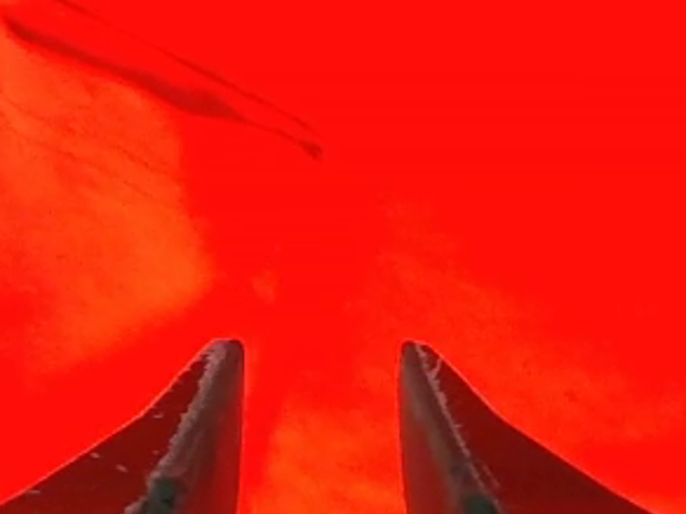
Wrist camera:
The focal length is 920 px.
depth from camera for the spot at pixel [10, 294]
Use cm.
That's 22.5 centimeters.
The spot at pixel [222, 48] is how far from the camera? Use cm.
I'd say 19.7 centimeters.
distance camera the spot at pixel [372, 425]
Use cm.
The camera is 22.1 centimeters from the spot at pixel [372, 425].
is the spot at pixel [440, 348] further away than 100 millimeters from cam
yes
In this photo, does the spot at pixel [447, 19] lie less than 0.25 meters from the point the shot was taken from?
yes
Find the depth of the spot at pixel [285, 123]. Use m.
It's roughly 0.198 meters from the lens.
